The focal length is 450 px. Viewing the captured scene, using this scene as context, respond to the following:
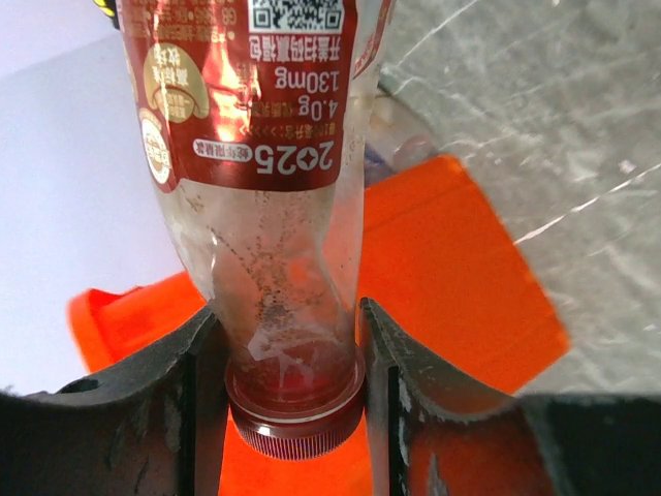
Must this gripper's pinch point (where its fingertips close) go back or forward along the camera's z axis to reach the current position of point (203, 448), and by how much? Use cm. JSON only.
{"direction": "back", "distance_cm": 5.2}

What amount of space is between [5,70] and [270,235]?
89.1cm

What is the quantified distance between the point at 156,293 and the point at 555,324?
36.6 cm

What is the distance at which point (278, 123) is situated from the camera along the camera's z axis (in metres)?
0.07

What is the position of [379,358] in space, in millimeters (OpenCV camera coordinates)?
(11, 25, 100)

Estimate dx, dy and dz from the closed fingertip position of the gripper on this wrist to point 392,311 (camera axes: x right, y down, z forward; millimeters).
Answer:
(65, 38, 250)

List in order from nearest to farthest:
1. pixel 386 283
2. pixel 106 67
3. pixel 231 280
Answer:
1. pixel 231 280
2. pixel 386 283
3. pixel 106 67

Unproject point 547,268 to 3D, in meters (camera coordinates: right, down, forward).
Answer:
(0.196, 0.018, 0.404)

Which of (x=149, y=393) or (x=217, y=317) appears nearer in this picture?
(x=149, y=393)

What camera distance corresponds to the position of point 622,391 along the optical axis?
0.39 metres

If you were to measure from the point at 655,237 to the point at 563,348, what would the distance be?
0.567 ft

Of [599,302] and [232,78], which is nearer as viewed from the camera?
[232,78]

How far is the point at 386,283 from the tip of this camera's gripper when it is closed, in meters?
0.26

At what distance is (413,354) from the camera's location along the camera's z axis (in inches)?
3.68

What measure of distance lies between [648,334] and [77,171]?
78.5 centimetres

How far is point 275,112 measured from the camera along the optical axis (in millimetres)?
68

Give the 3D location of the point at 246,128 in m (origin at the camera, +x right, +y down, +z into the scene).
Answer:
(-0.013, -0.018, 0.069)

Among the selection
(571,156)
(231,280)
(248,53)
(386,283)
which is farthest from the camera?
(386,283)

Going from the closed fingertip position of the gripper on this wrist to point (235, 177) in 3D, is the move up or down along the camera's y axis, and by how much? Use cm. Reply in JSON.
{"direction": "up", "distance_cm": 3.0}

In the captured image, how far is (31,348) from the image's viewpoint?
2.171 feet

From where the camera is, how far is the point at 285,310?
0.10 m

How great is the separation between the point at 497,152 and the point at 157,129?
1.208 ft

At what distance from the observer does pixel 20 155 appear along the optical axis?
0.72 meters

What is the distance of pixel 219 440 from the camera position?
11.3cm

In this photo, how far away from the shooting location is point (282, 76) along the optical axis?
6.6 cm

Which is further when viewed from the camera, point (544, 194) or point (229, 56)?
point (544, 194)

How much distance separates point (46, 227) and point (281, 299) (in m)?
0.75
